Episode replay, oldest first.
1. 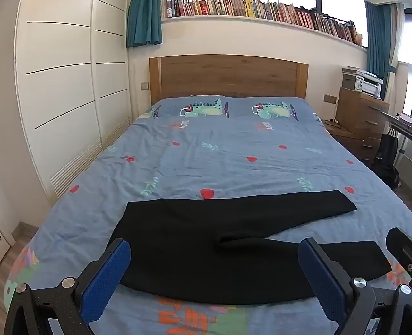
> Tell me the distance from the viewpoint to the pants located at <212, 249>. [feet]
~1.3 feet
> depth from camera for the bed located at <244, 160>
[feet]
~2.5 feet
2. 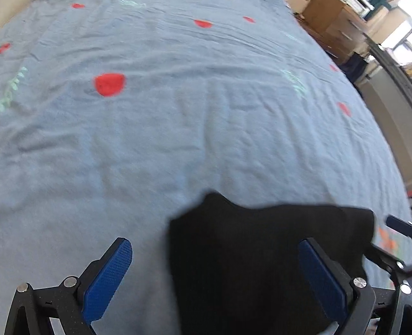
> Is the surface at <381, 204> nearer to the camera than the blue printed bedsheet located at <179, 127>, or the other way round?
The blue printed bedsheet located at <179, 127>
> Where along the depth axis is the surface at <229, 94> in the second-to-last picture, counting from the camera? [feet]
~5.7 feet
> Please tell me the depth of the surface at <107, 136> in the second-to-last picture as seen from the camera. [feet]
~4.9 feet
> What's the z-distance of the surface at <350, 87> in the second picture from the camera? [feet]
~1.8 feet
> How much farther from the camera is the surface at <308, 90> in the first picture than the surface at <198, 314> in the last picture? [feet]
5.0 feet
